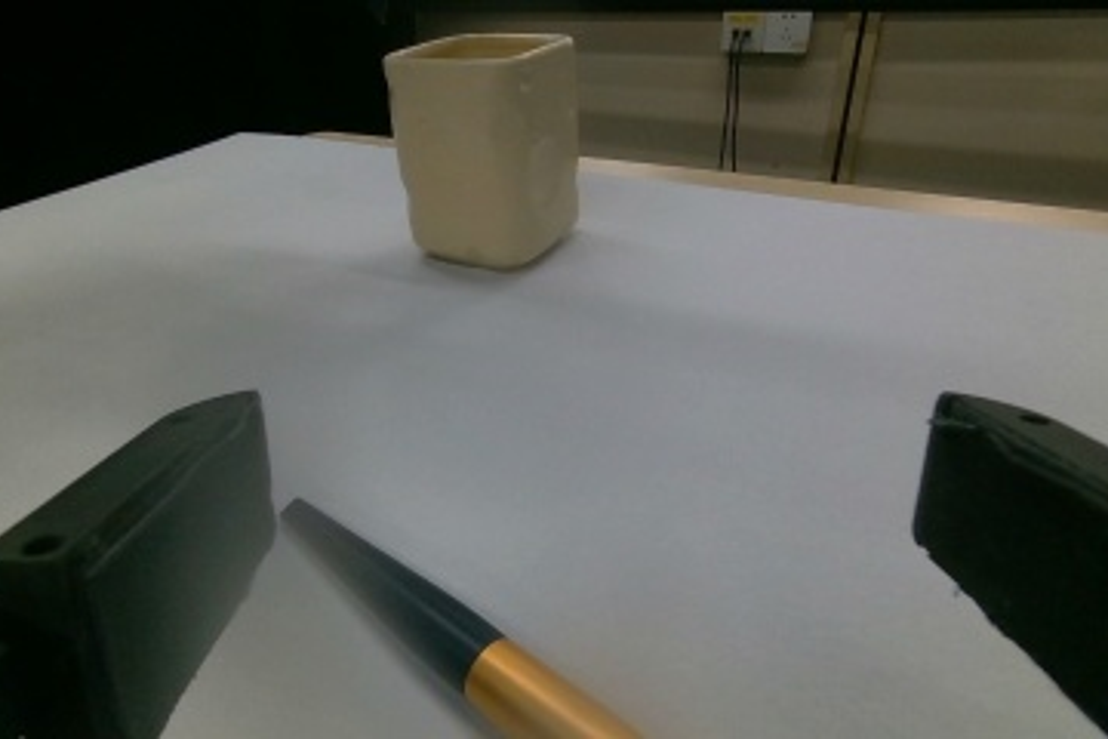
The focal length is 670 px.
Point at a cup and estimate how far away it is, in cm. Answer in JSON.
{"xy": [484, 84], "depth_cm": 30.8}
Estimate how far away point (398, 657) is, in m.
0.174
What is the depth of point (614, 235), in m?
0.400
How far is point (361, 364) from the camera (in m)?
0.297
